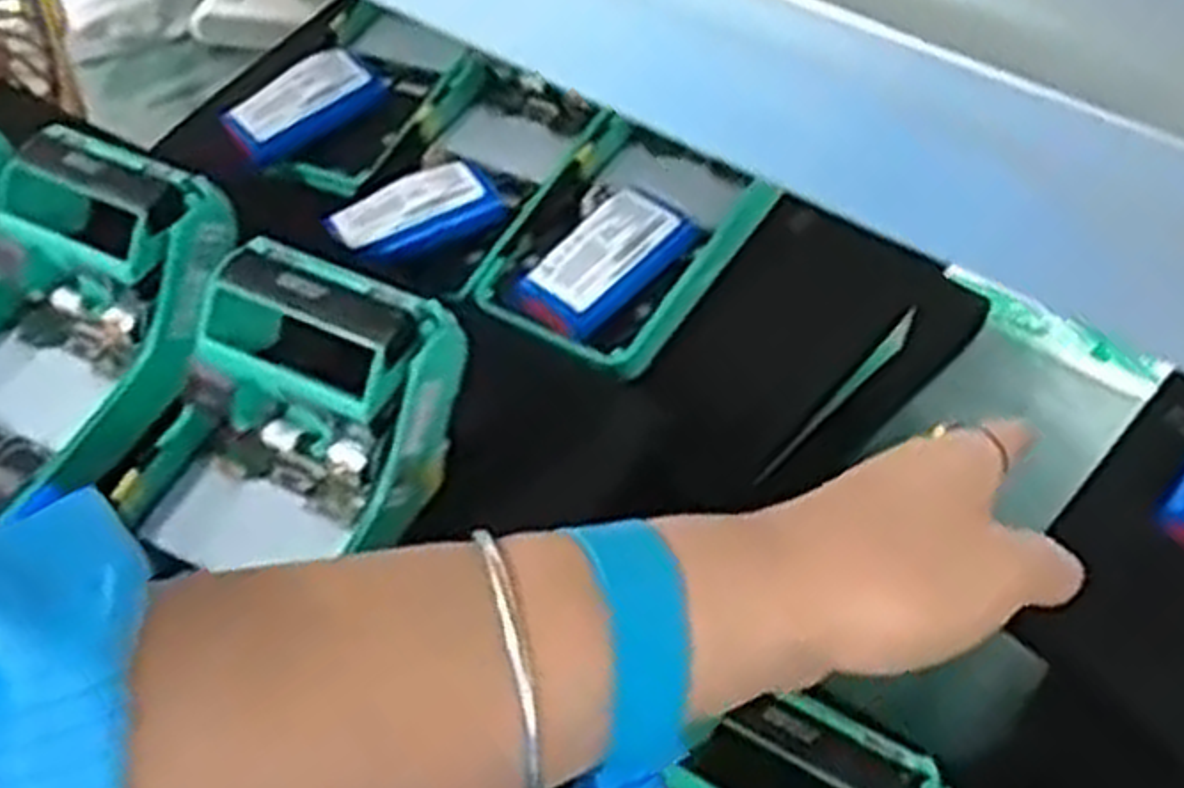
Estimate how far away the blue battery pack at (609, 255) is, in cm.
51.9
